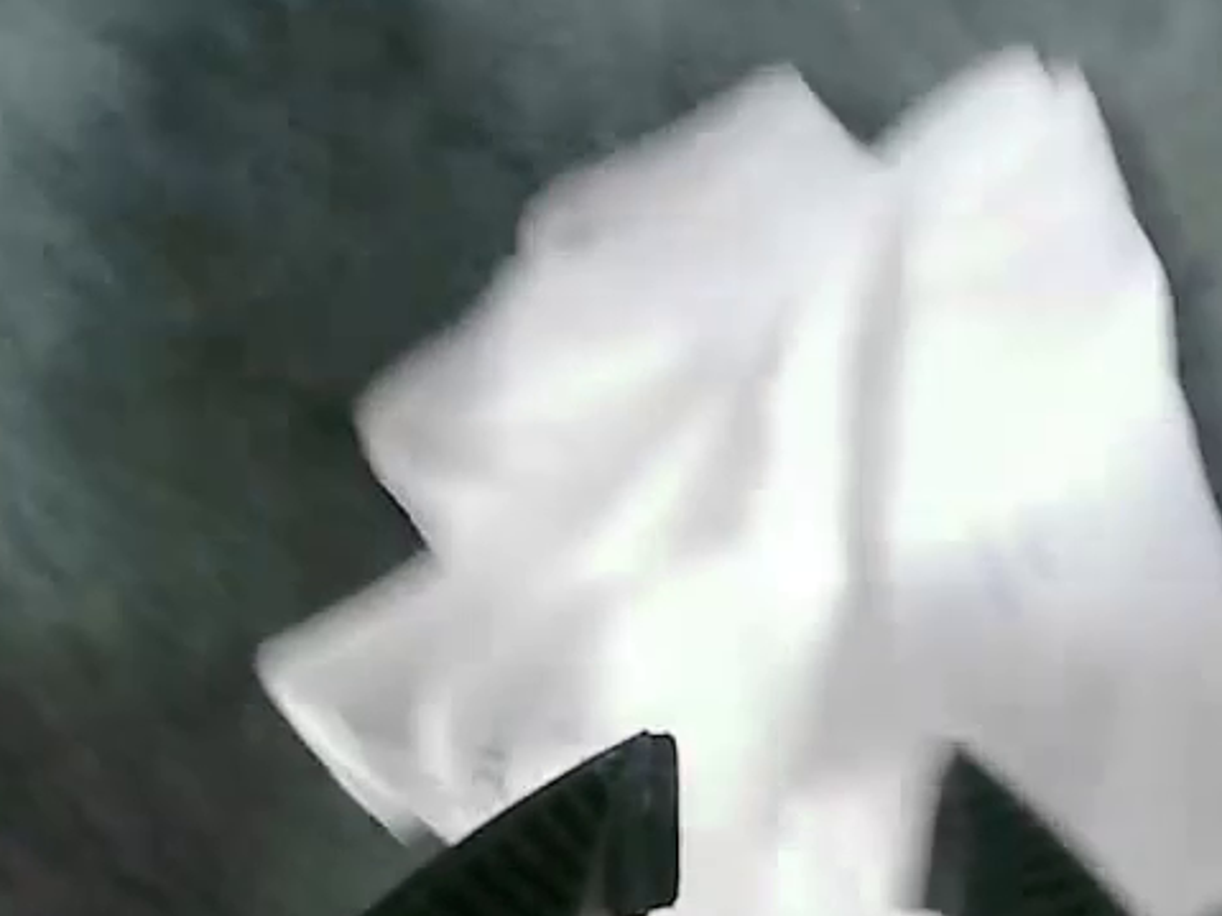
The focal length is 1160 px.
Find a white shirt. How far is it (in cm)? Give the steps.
Pixel: (815, 583)
Edges: (441, 836), (1177, 378)
Size in the image = √((1177 - 441)² + (836 - 378)²) = 867 px
True size ≈ 16.7 cm
Depth = focal length × true size / size in the image = 1160 × 16.7 / 867 = 22.3 cm
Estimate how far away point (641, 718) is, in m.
0.23
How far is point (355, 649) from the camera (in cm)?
22.2
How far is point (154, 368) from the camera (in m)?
0.21
